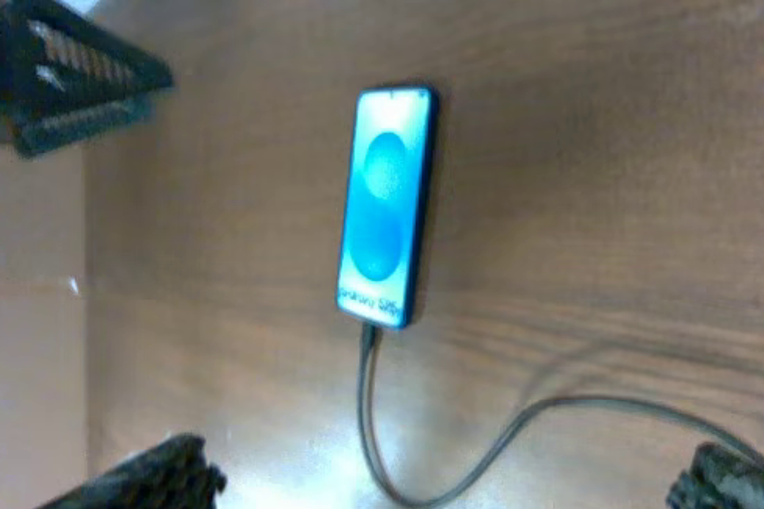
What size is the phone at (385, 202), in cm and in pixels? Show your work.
Physical size: about 16.2 cm
Opposite edges: (372, 322), (399, 87)
Apparent size = sqrt((399 - 372)^2 + (322 - 87)^2) = 237 px
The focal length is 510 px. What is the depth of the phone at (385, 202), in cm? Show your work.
Distance from the camera = focal length * physical size / apparent size = 510 * 16.2 / 237 = 34.9 cm
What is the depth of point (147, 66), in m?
0.274
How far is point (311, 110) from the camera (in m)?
0.417
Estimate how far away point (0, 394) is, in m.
0.739
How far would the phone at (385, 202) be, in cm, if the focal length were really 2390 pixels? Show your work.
Distance from the camera = focal length * physical size / apparent size = 2390 * 16.2 / 237 = 163.4 cm
